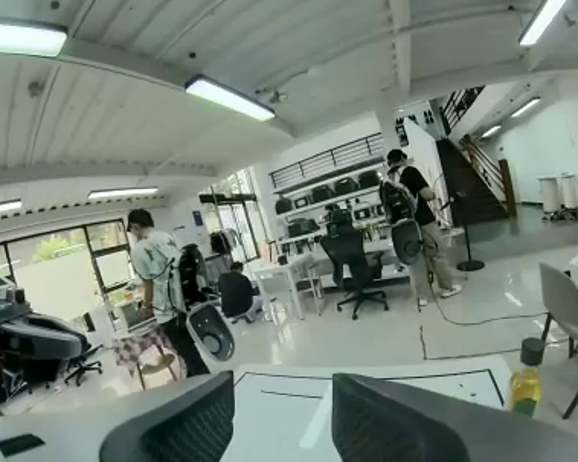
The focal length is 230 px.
### I want to know how far the spot at pixel [160, 197] is from the spot at pixel [209, 343].
a: 4.5 m
b: 7.8 m
a

### How far back from the lens is the spot at pixel [150, 107]?
a: 2.2 m
b: 1.6 m
a

### From this vantage point, how far off is the spot at pixel [282, 141]?
a: 2.0 m
b: 0.9 m
c: 4.2 m
d: 9.0 m
c

### So is the spot at pixel [368, 359] further from the camera than 4 m, would you say?
a: No
b: Yes
a

### Need the closer of the spot at pixel [180, 113] and the spot at pixel [160, 197] to the camera.
a: the spot at pixel [180, 113]
b: the spot at pixel [160, 197]
a

### Say whether the spot at pixel [209, 343] sits closer to the lens than the spot at pixel [380, 116] does.
a: Yes
b: No
a

### Next, the distance between the spot at pixel [282, 141] and the spot at pixel [368, 359].
a: 2.3 m
b: 3.8 m
b

